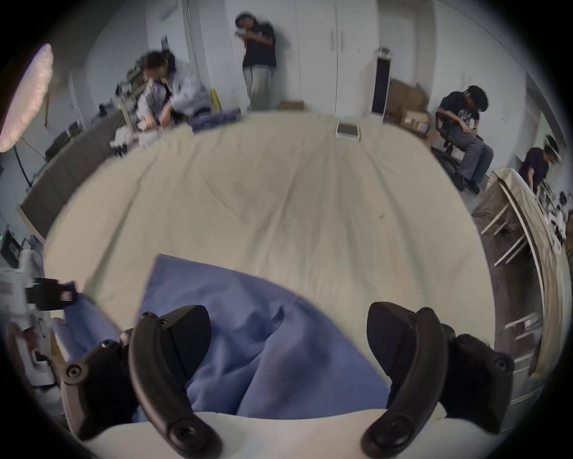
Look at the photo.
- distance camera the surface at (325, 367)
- ~12.4 cm.
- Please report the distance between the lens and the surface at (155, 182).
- ~35.4 cm.
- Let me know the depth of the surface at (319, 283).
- ~18.9 cm.
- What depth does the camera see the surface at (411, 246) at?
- ~21.1 cm.
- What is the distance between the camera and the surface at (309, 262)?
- ~20.6 cm.
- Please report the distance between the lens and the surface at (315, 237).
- ~22.9 cm.
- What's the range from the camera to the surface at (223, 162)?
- ~37.5 cm.
